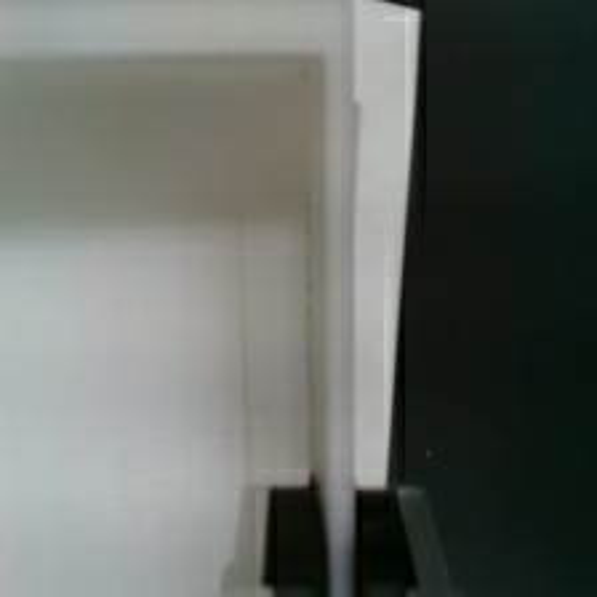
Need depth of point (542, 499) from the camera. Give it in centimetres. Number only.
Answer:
21.0
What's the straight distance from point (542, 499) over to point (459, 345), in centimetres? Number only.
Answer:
6.5
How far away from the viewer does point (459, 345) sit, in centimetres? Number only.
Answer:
19.8
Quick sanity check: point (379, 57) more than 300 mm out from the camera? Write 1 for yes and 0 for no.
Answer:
0
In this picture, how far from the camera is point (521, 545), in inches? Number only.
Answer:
8.3
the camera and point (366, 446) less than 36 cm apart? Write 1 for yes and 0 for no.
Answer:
1
